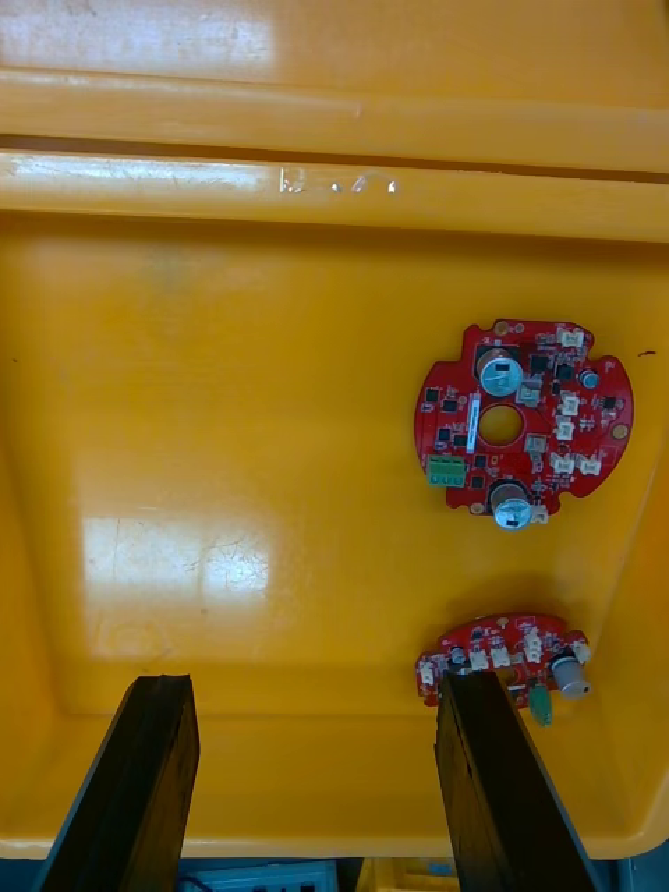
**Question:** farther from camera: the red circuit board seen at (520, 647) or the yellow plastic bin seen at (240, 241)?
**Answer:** red circuit board

